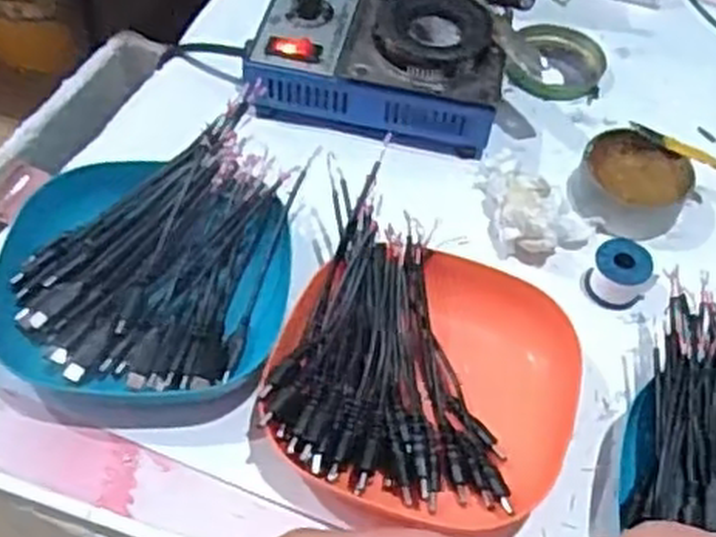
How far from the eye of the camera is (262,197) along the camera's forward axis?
466mm

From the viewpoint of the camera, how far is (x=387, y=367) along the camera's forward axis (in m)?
0.417

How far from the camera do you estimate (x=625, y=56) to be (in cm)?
60.0

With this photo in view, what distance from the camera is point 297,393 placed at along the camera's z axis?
0.394m

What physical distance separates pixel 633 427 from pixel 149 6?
2.448 feet

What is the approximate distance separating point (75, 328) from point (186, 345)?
0.052 m

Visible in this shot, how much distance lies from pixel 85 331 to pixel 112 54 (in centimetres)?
63.8

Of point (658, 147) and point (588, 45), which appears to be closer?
point (658, 147)

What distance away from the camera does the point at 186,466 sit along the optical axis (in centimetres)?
40.2

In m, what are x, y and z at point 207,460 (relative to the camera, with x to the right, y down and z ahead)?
(-0.068, 0.087, 0.405)

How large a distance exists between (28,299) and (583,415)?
273 millimetres

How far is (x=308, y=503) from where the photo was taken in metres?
0.392

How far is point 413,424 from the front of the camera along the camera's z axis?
0.403 metres

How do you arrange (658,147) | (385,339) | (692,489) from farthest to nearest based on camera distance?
(658,147)
(385,339)
(692,489)

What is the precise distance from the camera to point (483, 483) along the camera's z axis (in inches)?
15.41

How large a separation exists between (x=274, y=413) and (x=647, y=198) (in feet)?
0.805

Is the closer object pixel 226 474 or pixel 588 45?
pixel 226 474

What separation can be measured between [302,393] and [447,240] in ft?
0.485

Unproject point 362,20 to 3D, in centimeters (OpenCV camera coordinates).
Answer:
(0.3, -15.0, 54.0)

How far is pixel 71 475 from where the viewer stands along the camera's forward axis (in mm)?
397

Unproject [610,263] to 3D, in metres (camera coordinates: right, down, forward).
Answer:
(0.133, -0.002, 0.466)

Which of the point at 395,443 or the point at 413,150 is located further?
the point at 413,150

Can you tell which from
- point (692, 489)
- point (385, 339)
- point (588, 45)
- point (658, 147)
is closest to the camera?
point (692, 489)
